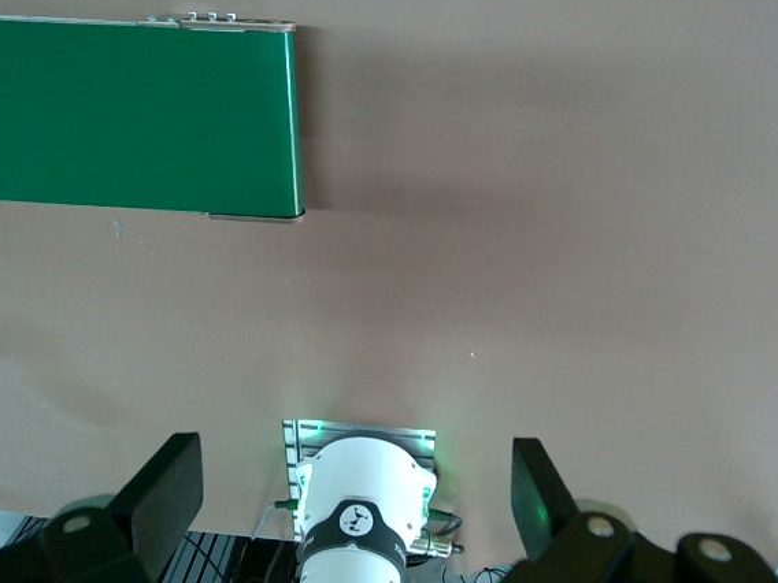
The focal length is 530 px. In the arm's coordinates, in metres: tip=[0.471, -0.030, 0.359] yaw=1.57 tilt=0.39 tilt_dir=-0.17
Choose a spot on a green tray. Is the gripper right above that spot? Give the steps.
Green tray: pixel (167, 111)
Where the gripper would land: (409, 132)
Gap right in the picture ≈ -0.188 m
Gap up in the picture ≈ 0.034 m
Picture right, in the arm's axes = (cos(yaw), sin(yaw)) = (cos(1.57), sin(1.57)) = (0.001, 1.000)
Picture up, in the arm's axes = (-sin(yaw), cos(yaw)) = (-1.000, 0.001)
Move = gap right × picture right + gap up × picture up = -0.188 × (0.001, 1.000) + 0.034 × (-1.000, 0.001) = (-0.034, -0.188) m
Target = tip + move = (0.471, -0.030) + (-0.034, -0.188) = (0.437, -0.218) m
Distance to move = √((-0.034)² + (-0.188)²) = 0.191 m
Lined up (within 0.02 m)? 0.191 ≥ 0.02, so no
